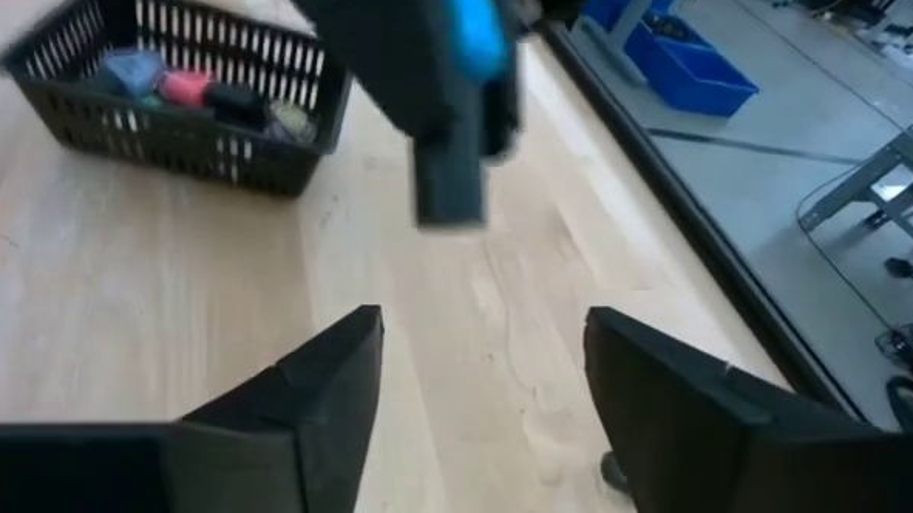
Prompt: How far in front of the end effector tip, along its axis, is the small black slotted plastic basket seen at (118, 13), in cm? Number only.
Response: 22.8

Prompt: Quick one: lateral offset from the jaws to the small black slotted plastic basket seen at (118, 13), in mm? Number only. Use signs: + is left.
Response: 199

